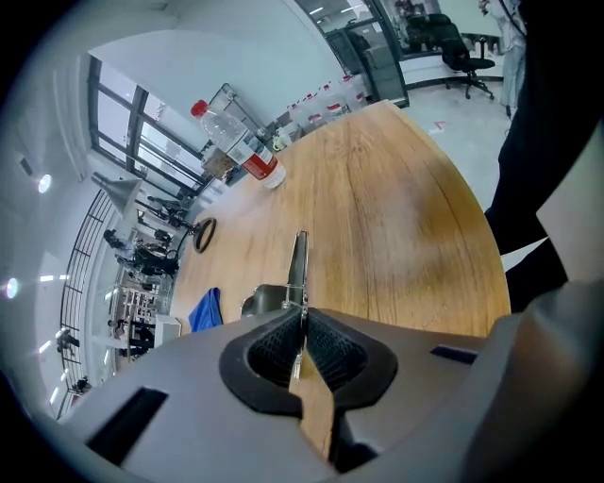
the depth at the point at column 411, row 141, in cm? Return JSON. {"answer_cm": 16.8}
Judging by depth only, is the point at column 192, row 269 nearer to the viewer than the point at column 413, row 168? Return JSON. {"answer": false}
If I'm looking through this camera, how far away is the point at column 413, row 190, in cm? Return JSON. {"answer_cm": 14.6}
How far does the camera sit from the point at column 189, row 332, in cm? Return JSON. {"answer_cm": 32.0}
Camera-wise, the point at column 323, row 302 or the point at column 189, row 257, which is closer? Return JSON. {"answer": "point at column 323, row 302"}
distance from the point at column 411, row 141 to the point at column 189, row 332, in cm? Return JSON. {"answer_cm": 69.9}
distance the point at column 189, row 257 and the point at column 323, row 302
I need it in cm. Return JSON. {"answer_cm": 66.0}
